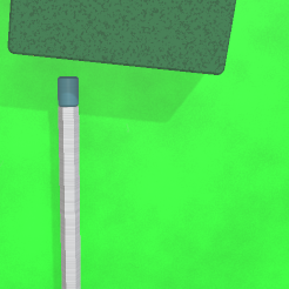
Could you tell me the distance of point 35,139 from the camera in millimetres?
235

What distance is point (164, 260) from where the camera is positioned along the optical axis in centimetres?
25.7

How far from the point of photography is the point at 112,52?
20.7 centimetres

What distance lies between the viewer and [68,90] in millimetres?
223

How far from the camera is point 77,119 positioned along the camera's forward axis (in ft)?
0.755

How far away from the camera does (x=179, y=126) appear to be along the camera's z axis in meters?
0.245

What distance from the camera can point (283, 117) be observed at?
9.91 inches

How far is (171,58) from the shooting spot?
0.211 m

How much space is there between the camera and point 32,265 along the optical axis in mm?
247
